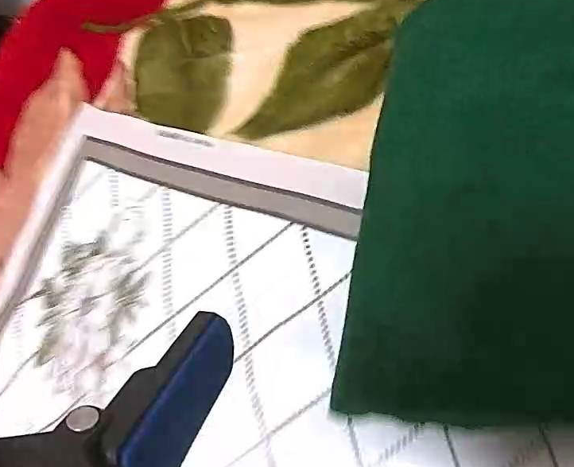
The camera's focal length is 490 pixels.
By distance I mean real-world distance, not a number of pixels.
Straight-line distance, the spot at 108,155 to the spot at 130,173? 4.0 centimeters.
Check: the spot at 280,188 nearer than 60 centimeters to camera? Yes.
Compute the norm of the vector from the spot at 199,237 to the spot at 67,192. 16.8 centimeters.
Range to the spot at 130,173? 42.7 centimeters.
Can you tell me which is farther away, the spot at 199,237 or the spot at 57,139? The spot at 57,139.
